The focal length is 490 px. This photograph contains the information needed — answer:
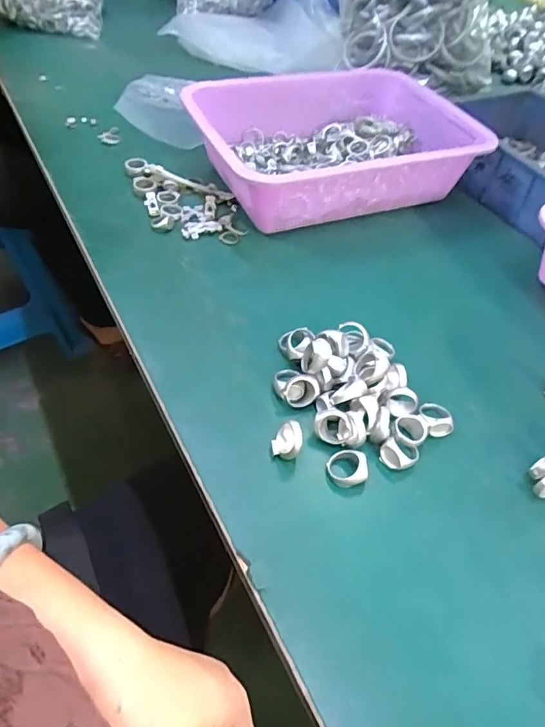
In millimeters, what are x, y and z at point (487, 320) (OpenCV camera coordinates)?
(211, -42, 485)

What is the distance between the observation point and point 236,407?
1.238ft

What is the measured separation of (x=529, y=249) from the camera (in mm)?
553

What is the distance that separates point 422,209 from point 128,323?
37.1cm

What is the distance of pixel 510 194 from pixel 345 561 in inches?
17.95

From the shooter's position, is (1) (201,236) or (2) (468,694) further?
(1) (201,236)

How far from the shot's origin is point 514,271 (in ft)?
1.742

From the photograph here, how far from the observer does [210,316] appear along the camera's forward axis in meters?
0.430

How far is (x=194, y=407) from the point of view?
1.236 feet

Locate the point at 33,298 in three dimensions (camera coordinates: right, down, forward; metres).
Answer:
(-0.556, -0.152, 1.150)

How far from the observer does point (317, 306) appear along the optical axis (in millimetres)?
459

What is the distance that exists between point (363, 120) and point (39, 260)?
0.803m

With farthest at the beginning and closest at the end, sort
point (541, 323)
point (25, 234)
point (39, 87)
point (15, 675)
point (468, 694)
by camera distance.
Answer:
point (25, 234) → point (39, 87) → point (541, 323) → point (468, 694) → point (15, 675)

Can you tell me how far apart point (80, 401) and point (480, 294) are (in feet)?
3.131

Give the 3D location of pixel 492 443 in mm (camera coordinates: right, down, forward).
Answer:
(164, 59, 368)

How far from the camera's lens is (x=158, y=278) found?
461mm

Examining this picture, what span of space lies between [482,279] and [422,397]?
209 mm

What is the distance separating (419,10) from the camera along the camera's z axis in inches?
25.52

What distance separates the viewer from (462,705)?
0.258 m

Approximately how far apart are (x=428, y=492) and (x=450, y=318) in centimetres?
20.9

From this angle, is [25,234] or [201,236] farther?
[25,234]

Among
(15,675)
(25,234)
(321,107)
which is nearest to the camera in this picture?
(15,675)

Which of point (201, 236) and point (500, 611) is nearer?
point (500, 611)
